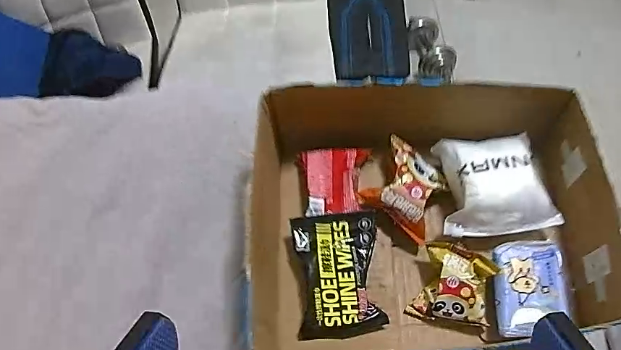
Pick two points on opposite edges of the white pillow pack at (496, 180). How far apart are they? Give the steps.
Physical size ≈ 10.3 cm
Edge pixels: (491, 138), (504, 235)
Size in pixels = √((504 − 491)² + (235 − 138)²) = 98 px
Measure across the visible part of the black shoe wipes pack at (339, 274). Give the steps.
Physical size ≈ 12.1 cm
Edge pixels: (334, 213), (345, 337)
Size in pixels = √((345 − 334)² + (337 − 213)²) = 124 px
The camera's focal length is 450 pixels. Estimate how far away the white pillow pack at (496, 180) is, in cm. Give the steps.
Distance from the camera = focal length × physical size ÷ size in pixels = 450 × 10.3 ÷ 98 = 47.3 cm
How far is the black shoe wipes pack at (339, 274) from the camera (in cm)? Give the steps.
Distance from the camera = focal length × physical size ÷ size in pixels = 450 × 12.1 ÷ 124 = 43.9 cm
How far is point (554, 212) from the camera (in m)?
0.440
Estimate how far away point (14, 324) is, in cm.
39.6
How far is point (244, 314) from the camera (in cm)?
42.6
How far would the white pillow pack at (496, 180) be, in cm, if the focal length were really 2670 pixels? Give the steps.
Distance from the camera = focal length × physical size ÷ size in pixels = 2670 × 10.3 ÷ 98 = 280.6 cm
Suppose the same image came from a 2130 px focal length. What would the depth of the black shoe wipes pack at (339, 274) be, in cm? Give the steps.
Distance from the camera = focal length × physical size ÷ size in pixels = 2130 × 12.1 ÷ 124 = 207.8 cm
